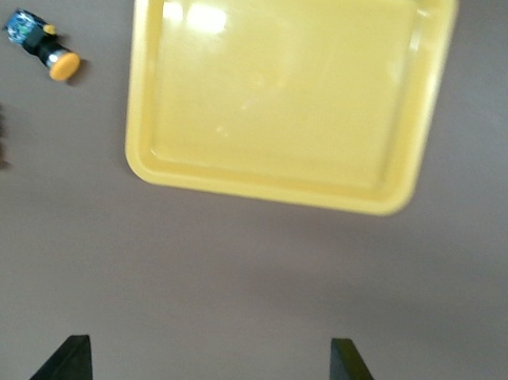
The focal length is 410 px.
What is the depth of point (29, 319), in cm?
55.7
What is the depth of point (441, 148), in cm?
48.4
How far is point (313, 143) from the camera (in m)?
0.488
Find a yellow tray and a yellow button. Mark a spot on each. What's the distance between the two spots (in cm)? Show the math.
Yellow tray: pixel (286, 65), depth ≈ 46.7 cm
Yellow button: pixel (62, 70), depth ≈ 45.1 cm
Difference in the image plane ≈ 25.2 cm
Depth difference = 46.7 − 45.1 = 1.6 cm
Distance = √(difference in the image plane² + depth difference²) = √(25.2² + 1.6²) = 25.3 cm
